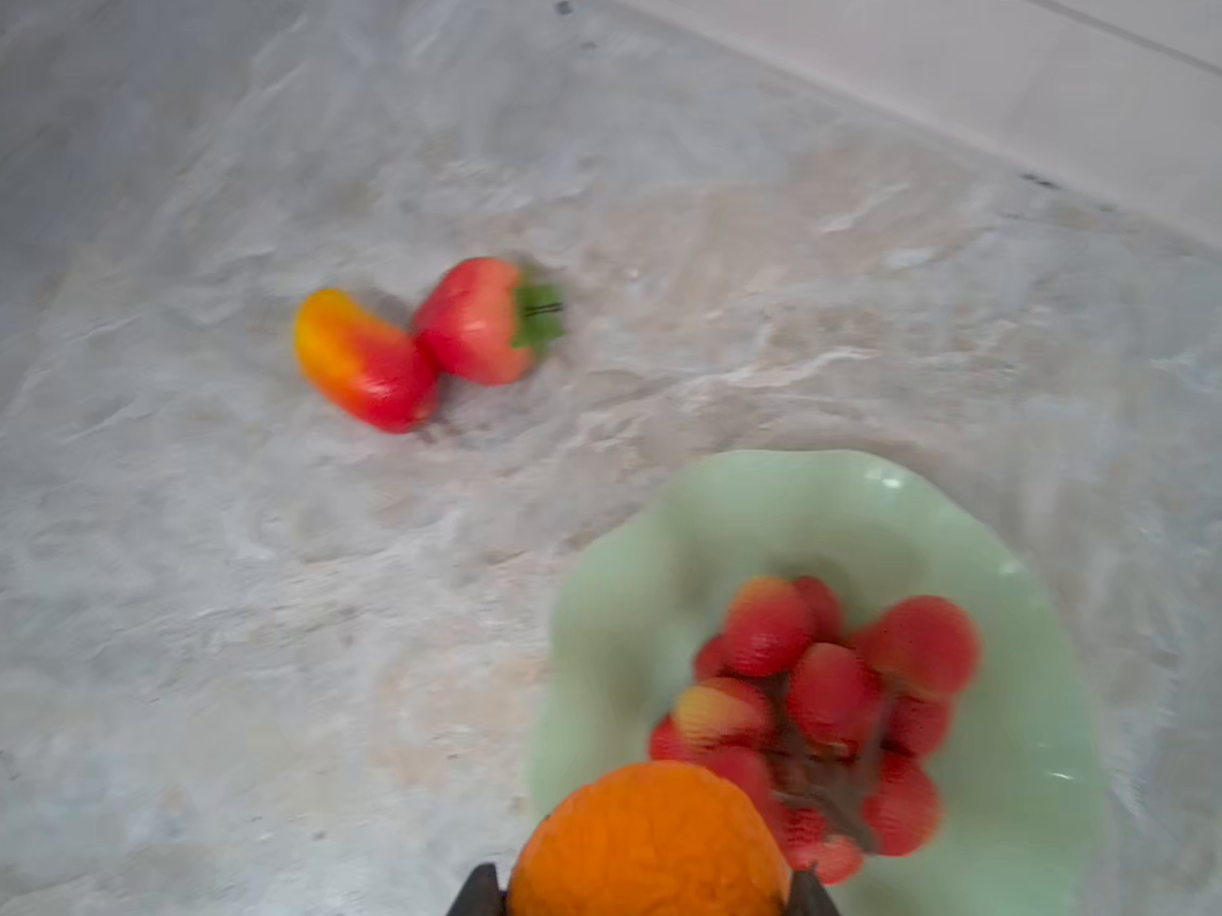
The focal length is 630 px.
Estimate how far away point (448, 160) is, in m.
0.385
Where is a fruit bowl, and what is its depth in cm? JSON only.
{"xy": [958, 914], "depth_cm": 25.3}
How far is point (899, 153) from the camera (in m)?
0.408
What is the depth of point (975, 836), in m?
0.262
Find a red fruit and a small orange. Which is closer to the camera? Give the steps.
Red fruit: at (487, 319), depth ≈ 30.7 cm
Small orange: at (651, 875), depth ≈ 8.0 cm
Depths: 8.0 < 30.7
Closer: small orange
